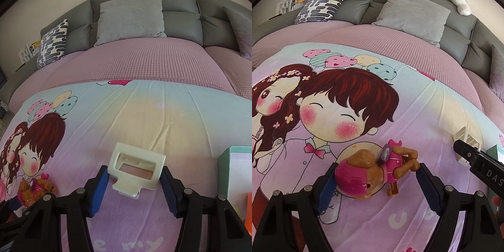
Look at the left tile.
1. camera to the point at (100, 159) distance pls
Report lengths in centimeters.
The camera is separated from the point at (100, 159) by 14.2 centimeters.
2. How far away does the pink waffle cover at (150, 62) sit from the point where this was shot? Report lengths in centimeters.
Along the camera's viewing axis, the pink waffle cover at (150, 62) is 29.2 centimeters out.
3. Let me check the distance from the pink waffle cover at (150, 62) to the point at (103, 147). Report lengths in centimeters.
The actual distance between the pink waffle cover at (150, 62) and the point at (103, 147) is close to 26.6 centimeters.
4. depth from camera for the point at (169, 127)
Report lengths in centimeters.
In camera coordinates, the point at (169, 127) has a depth of 14.8 centimeters.
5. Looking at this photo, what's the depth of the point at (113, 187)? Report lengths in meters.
In this image, the depth of the point at (113, 187) is roughly 0.096 meters.
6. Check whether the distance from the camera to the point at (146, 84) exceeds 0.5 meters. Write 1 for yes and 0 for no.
0
